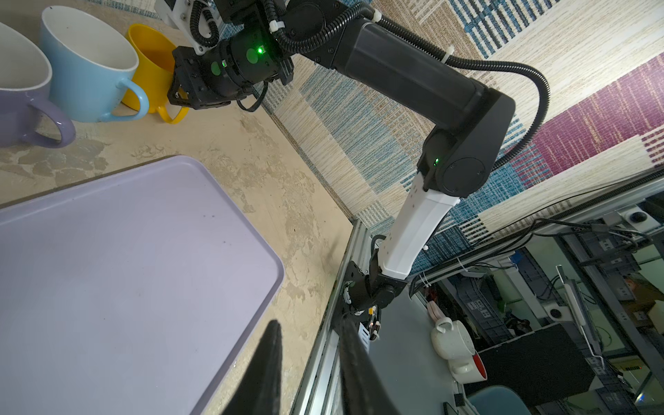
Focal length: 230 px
- width of the white mug at (450,338): 11.3 centimetres
- the light blue mug at (77,39) range from camera: 29.0 centimetres
